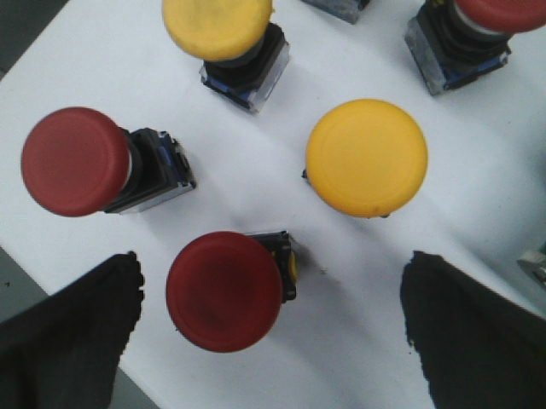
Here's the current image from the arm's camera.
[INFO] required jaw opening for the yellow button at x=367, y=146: 3.7 cm
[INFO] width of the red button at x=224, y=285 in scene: 3.7 cm
